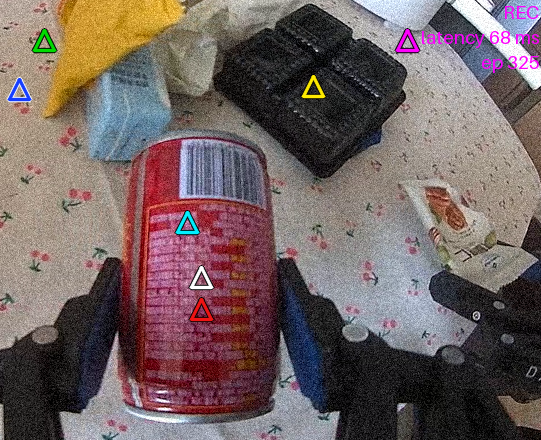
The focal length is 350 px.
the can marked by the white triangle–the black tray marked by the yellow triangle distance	0.167m
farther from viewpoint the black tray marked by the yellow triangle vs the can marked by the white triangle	The black tray
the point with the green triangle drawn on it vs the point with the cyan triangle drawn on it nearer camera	The point with the cyan triangle drawn on it
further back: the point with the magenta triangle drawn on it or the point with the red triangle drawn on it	The point with the magenta triangle drawn on it
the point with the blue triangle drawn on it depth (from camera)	0.179m
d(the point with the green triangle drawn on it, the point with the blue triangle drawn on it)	0.054m
